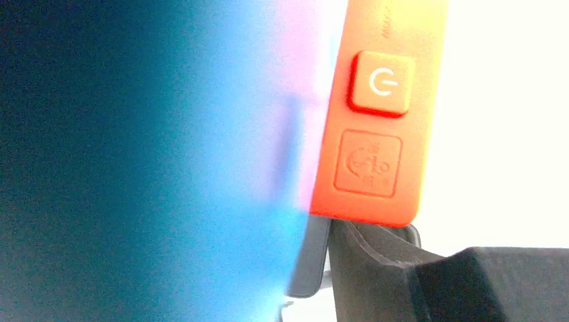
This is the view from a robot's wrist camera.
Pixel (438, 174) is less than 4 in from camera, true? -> Nope.
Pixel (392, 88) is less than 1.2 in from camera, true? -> Nope.
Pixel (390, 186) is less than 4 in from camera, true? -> Yep.
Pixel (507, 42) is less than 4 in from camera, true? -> Nope.
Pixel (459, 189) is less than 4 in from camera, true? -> Nope.
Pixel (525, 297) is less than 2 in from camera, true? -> Yep.
